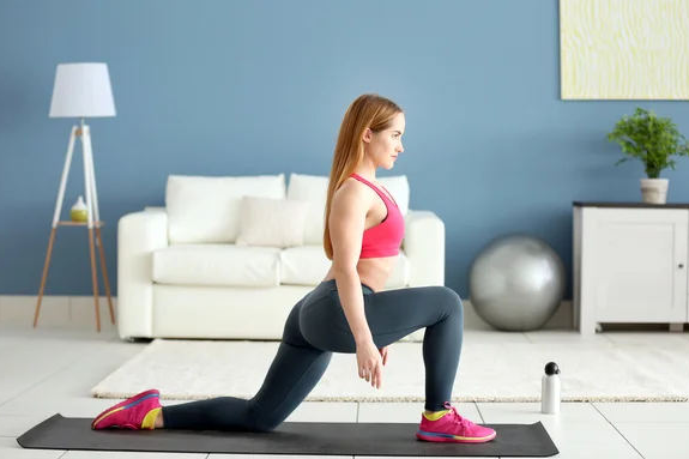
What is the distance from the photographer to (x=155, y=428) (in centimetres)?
313

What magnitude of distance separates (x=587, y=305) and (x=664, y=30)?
1.69 meters

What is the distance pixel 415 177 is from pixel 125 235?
1780mm

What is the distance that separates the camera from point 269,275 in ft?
16.5

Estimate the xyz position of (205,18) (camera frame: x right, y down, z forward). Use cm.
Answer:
(-82, -124, 596)

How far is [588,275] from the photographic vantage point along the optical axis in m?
5.45

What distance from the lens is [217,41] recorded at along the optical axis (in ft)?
19.6

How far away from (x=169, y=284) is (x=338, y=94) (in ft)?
5.30

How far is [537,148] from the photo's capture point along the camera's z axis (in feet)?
19.5

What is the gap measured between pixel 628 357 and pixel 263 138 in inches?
98.4

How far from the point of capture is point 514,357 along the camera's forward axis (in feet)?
15.3

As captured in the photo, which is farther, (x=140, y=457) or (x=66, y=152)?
(x=66, y=152)

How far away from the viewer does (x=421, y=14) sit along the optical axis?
5.92 metres

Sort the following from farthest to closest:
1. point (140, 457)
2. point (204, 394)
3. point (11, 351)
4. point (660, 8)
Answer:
point (660, 8), point (11, 351), point (204, 394), point (140, 457)

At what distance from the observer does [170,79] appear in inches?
236

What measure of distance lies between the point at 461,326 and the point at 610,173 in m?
3.32

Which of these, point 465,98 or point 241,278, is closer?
point 241,278

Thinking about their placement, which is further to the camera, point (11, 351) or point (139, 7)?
point (139, 7)

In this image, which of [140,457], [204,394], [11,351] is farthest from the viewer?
[11,351]

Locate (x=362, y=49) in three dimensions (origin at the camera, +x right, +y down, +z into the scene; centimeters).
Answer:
(11, -105, 594)

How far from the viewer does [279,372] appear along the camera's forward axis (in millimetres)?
2950

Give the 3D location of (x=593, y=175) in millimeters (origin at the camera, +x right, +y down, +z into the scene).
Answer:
(1455, -315, 5933)

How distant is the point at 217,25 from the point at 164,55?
1.17 ft
